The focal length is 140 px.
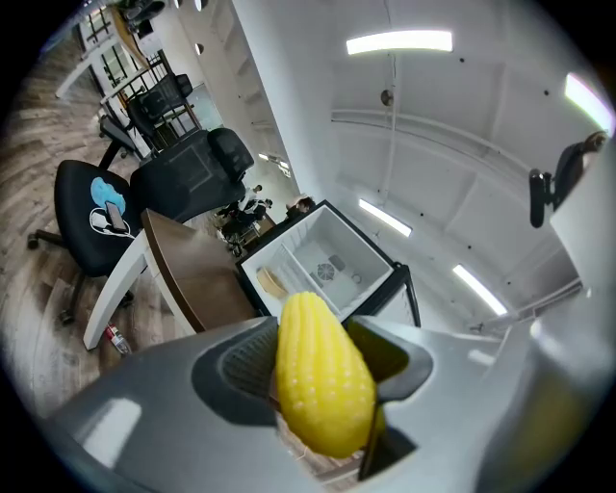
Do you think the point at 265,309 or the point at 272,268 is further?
the point at 272,268

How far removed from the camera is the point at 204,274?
13.95 inches

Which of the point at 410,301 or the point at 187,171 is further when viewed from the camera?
the point at 187,171

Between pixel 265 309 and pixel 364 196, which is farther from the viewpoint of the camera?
pixel 364 196

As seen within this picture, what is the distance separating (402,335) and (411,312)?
23.86 inches

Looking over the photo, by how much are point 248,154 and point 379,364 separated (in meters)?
1.002

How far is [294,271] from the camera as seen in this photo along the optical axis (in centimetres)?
73.4

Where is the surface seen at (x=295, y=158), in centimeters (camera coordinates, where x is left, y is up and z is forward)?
(30.6, 186.6, 279.3)

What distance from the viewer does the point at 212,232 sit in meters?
2.948

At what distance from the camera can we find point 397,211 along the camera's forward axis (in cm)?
276.5

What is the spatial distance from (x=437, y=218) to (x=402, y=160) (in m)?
1.189

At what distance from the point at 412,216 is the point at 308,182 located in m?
2.491

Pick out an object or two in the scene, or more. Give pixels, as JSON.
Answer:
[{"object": "corn", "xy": [320, 376]}]

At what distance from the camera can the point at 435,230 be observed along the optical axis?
2.247m

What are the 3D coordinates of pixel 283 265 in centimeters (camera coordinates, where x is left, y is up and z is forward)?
(14.1, -9.9, 74.7)

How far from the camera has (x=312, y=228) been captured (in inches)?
27.32

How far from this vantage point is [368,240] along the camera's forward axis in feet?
1.772

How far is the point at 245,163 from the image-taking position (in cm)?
72.0
